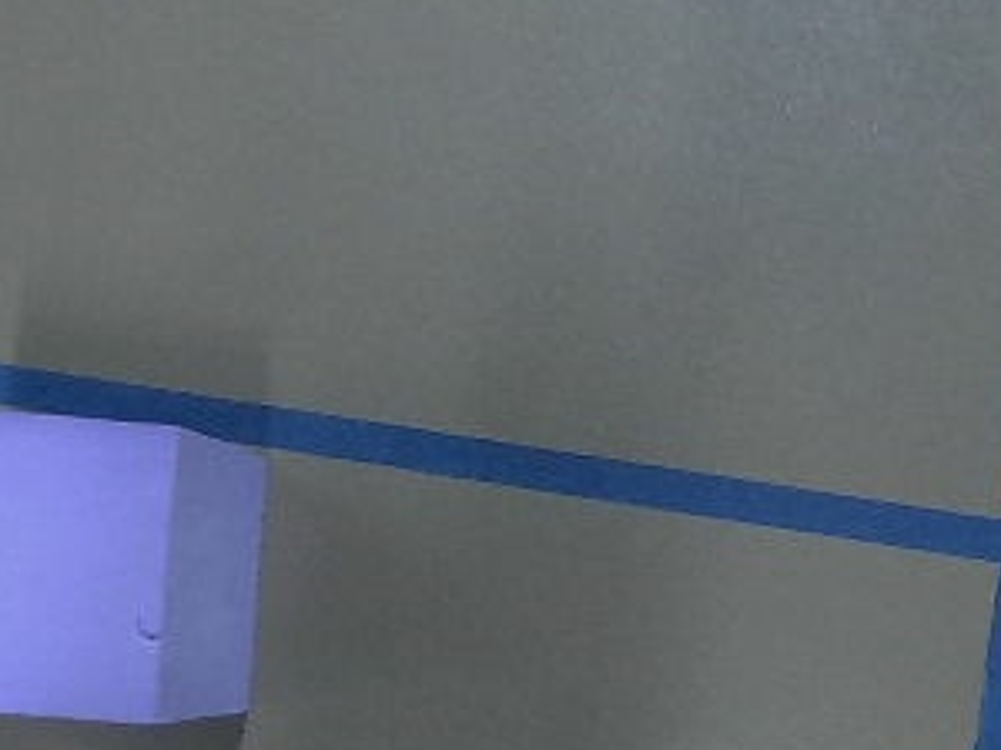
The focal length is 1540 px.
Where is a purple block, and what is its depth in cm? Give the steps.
Pixel: (65, 567)
Opposite edges: (52, 713), (76, 419)
Size in pixels = √((76 − 52)² + (713 − 419)²) = 295 px
Real size ≈ 5.9 cm
Depth = focal length × real size / size in pixels = 1540 × 5.9 / 295 = 30.8 cm
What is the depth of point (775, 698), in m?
0.365
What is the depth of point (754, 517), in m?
0.366
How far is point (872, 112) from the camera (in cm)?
36.9
